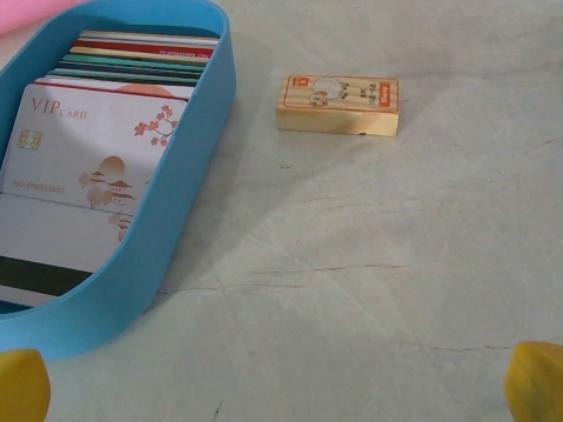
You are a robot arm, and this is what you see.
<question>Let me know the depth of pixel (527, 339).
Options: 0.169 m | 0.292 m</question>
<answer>0.169 m</answer>
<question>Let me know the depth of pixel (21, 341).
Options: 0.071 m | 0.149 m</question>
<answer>0.149 m</answer>
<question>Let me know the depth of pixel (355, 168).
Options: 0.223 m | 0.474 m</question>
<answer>0.223 m</answer>
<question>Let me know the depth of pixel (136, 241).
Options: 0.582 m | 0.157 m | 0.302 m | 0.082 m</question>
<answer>0.157 m</answer>
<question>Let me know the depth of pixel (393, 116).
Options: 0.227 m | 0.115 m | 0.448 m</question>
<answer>0.227 m</answer>
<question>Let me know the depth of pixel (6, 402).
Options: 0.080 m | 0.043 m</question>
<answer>0.080 m</answer>
